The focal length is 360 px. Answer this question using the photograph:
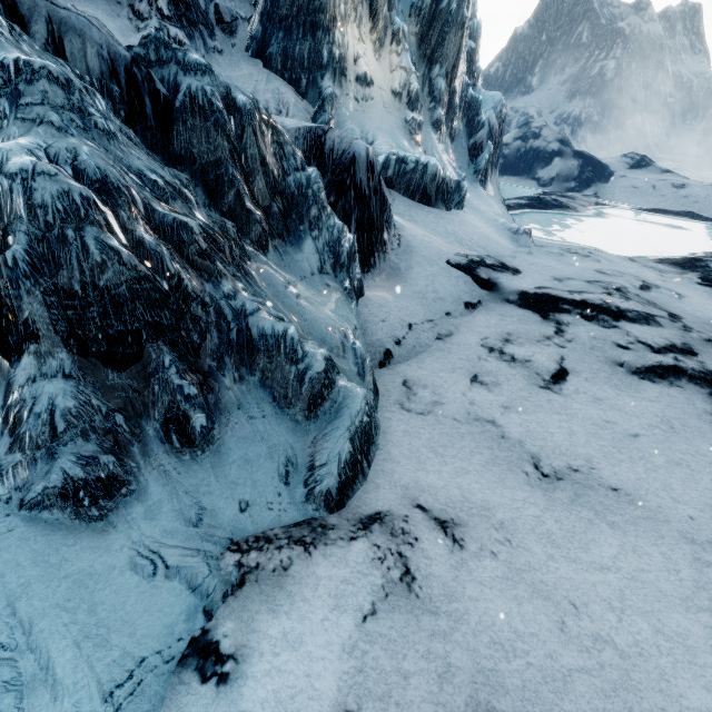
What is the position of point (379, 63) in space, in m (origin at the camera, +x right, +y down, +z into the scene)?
(0.95, -11.58, 14.12)

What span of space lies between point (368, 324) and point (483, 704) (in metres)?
5.22

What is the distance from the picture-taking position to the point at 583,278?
1118 cm

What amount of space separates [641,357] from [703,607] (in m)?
4.99

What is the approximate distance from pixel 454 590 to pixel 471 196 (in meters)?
16.8

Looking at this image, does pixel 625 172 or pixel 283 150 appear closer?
pixel 283 150

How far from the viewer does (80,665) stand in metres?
2.43

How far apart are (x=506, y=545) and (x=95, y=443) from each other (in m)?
4.14

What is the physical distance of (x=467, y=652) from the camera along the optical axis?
9.58 ft

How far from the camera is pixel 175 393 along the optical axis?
136 inches

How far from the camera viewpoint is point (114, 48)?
4387 mm

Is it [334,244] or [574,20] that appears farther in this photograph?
[574,20]

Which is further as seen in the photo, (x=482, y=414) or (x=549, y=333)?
(x=549, y=333)

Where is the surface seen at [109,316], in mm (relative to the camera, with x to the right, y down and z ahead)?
(-2166, -347, 3129)

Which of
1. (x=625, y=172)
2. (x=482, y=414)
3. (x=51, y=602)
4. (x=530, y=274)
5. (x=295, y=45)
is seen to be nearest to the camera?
(x=51, y=602)

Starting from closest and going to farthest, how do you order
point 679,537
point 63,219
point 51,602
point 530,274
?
point 51,602
point 63,219
point 679,537
point 530,274

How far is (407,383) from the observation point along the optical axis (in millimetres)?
6078

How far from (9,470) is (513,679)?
4245 mm

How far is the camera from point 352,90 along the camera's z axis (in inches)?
523

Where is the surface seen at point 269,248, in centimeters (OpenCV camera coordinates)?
(-138, -172, 571)

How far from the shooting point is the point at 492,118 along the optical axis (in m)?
18.3

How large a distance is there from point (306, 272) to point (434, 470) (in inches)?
147

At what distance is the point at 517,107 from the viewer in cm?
7231
